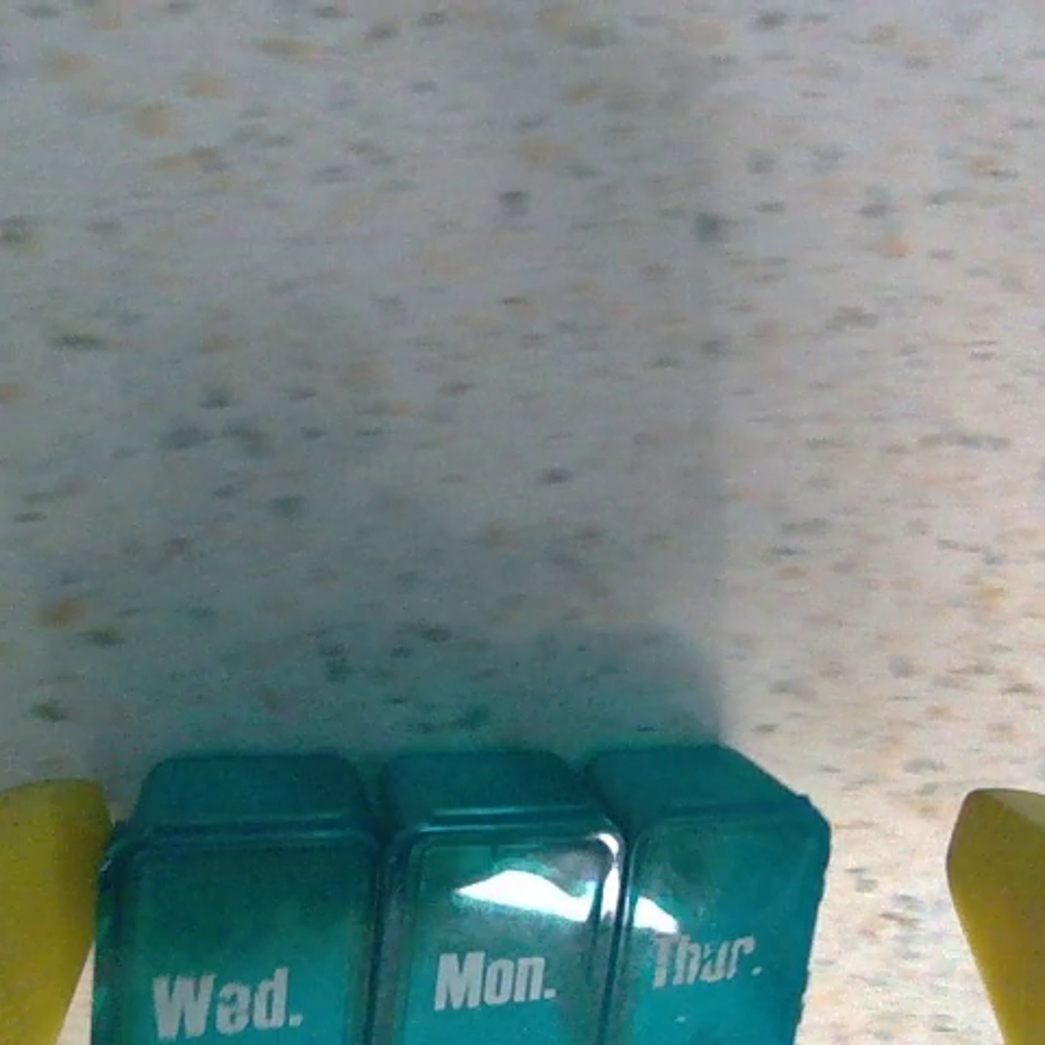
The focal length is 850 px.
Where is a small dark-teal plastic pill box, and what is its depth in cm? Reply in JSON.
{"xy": [462, 913], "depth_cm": 9.1}
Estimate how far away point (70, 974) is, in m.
0.09
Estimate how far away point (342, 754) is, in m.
0.11
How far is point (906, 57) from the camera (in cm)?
12.0
